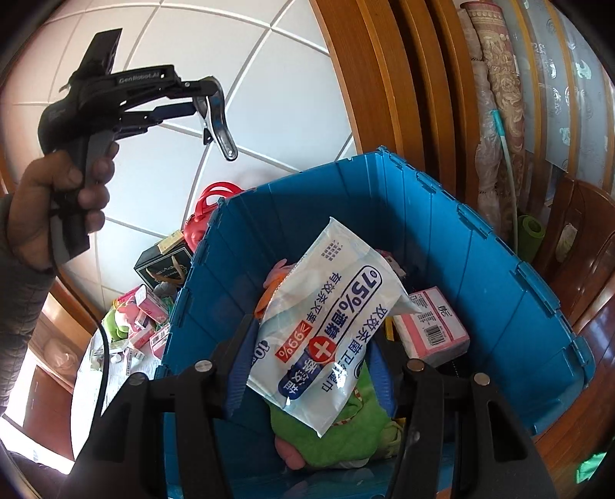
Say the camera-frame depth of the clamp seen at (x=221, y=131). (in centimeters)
23.2 cm
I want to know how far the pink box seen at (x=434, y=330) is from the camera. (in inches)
10.7 in
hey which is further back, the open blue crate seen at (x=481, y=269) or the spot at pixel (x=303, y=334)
The open blue crate seen at (x=481, y=269)
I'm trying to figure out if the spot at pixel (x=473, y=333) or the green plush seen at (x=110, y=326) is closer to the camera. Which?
The spot at pixel (x=473, y=333)
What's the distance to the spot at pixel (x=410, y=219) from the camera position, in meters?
0.420 m
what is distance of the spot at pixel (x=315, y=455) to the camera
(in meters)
0.244 m
